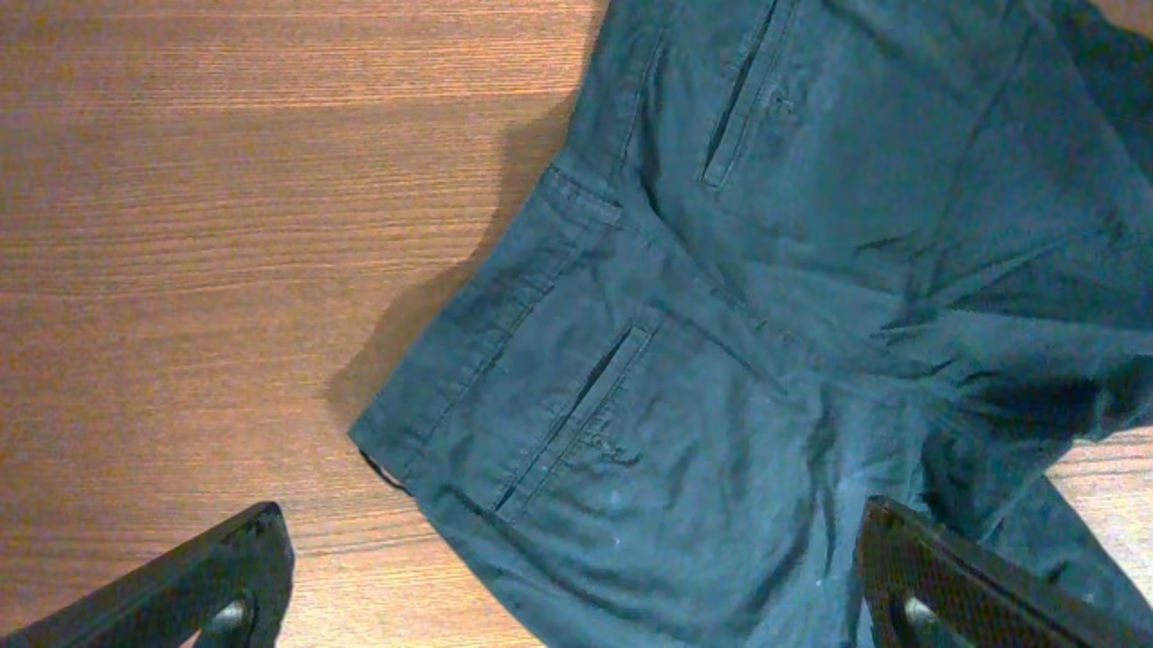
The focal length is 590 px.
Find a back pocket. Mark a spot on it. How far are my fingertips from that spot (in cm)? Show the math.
Where the fingertips would meet: at (572, 531), depth: about 9.5 cm
Back pocket: at (609, 366), depth: about 35.8 cm
Forward = object depth - fingertip depth = 35.8 - 9.5 = 26.3 cm
Right of the fingertips: about 2.0 cm
Down from the fingertips: about -0.9 cm
Straight-line distance = sqrt(forward^2 + right^2 + down^2) = sqrt(26.3^2 + 2.0^2 + (-0.9)^2) = 26.4 cm
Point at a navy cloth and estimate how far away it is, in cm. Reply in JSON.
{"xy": [798, 314], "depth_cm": 37.0}
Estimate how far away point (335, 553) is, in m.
0.35
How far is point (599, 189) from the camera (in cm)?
35.9
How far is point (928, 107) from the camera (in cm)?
37.8
